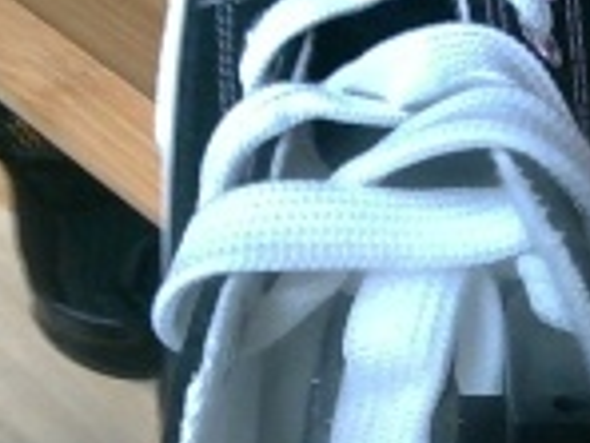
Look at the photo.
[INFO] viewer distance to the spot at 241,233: 10 centimetres
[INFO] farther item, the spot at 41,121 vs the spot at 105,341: the spot at 105,341
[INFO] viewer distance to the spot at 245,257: 10 centimetres
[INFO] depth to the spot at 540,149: 9 centimetres
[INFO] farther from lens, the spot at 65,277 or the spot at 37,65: the spot at 65,277
